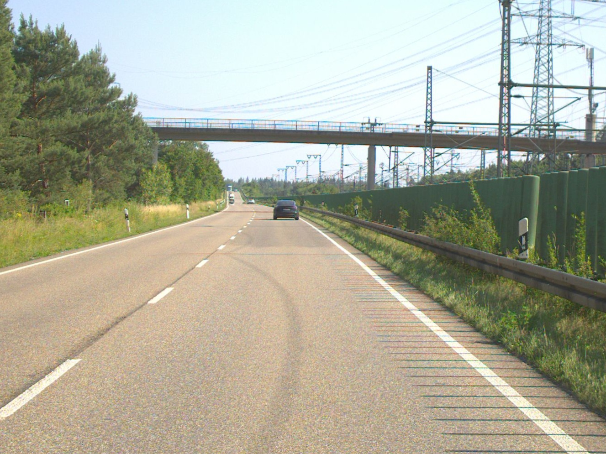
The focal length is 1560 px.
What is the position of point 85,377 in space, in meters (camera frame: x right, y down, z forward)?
(-1.84, 1.27, 13.25)

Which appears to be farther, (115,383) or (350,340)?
(350,340)

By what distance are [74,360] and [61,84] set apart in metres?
66.6

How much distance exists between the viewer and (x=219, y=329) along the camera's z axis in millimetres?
18304

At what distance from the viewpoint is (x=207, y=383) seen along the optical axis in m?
13.0

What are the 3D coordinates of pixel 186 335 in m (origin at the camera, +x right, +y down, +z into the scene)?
(-1.29, 1.20, 17.35)

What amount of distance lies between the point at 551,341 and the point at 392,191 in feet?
141

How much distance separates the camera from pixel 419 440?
10.1 meters

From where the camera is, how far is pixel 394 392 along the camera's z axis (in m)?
12.5

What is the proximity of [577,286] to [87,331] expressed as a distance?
5702 millimetres

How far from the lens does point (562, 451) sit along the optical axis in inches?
382

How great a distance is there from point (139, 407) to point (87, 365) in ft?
9.47

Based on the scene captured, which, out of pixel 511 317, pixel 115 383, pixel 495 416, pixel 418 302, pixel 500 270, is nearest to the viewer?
pixel 495 416

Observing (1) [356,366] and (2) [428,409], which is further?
(1) [356,366]

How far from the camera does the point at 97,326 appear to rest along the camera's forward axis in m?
18.7

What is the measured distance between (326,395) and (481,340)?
528 cm

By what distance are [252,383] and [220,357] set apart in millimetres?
2072

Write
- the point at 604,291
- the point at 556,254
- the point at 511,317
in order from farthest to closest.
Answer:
1. the point at 556,254
2. the point at 511,317
3. the point at 604,291

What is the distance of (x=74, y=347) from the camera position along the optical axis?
15925 millimetres

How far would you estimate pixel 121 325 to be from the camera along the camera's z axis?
61.2ft

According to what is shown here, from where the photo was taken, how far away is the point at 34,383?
505 inches

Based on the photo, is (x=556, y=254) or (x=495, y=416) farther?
(x=556, y=254)

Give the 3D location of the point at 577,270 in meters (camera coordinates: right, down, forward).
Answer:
(3.50, 0.55, 19.94)
